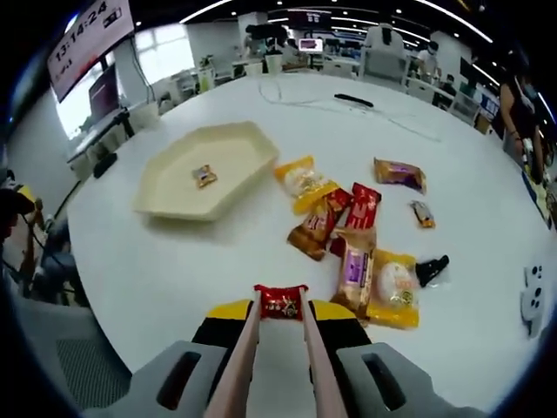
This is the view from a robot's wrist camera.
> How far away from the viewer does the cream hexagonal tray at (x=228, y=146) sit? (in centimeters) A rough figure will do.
Roughly 28 cm from the viewpoint.
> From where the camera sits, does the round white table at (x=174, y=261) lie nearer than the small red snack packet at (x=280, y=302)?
No.
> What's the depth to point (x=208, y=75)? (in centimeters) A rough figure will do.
Its depth is about 262 cm.
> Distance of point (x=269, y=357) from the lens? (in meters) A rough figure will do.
Point (x=269, y=357) sits about 0.11 m away.
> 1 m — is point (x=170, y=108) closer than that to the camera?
No.
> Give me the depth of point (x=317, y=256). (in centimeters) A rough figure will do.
Around 16 cm.
